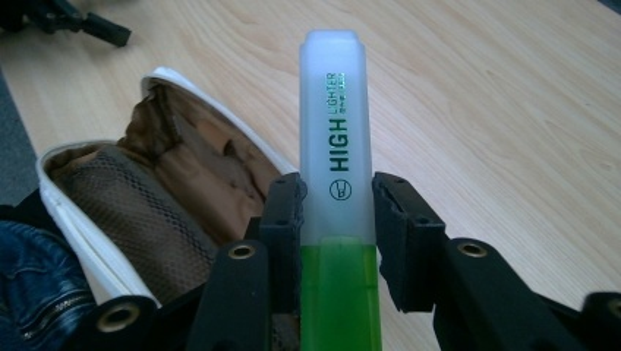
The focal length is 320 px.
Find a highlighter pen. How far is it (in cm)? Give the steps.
Pixel: (339, 259)
Edges: (307, 191), (370, 190)
Size in pixels = √((370 - 307)² + (191 - 190)²) = 63 px
True size ≈ 1.9 cm
Depth = focal length × true size / size in pixels = 320 × 1.9 / 63 = 9.7 cm
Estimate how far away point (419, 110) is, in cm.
31.1
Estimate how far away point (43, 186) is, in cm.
18.8
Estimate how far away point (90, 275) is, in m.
0.24
